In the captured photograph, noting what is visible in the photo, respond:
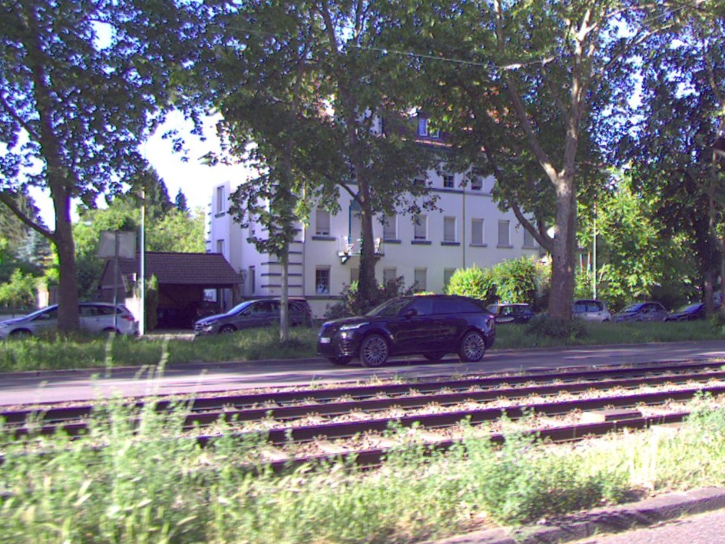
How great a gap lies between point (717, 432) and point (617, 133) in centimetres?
3456

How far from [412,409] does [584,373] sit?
6.89 metres

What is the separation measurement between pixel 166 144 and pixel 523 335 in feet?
40.5

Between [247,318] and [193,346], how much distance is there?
8.08 meters

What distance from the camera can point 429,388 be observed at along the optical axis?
12587 millimetres

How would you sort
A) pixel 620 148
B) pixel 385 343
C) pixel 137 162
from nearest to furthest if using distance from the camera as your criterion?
pixel 385 343
pixel 137 162
pixel 620 148

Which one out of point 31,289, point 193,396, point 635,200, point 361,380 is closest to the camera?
point 193,396

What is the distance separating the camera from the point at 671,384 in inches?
443

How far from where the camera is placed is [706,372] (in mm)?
14133

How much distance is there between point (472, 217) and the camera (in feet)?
164

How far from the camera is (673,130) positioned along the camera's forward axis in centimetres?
4005

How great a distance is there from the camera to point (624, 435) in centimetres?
772

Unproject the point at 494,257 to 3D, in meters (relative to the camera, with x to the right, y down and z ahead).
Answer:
(9.02, -0.97, 50.77)

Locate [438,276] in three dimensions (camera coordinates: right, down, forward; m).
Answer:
(4.90, 0.28, 48.39)

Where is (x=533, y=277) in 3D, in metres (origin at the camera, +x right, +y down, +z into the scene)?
(11.97, 0.39, 52.35)

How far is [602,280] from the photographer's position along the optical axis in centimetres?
5581

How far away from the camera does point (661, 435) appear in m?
6.50

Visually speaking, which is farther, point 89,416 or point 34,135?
point 34,135

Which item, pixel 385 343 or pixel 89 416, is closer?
pixel 89 416

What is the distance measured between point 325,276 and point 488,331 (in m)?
26.1

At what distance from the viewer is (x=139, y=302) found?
3406 cm

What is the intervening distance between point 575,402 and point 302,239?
3420cm

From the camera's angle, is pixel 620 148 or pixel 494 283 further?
pixel 494 283
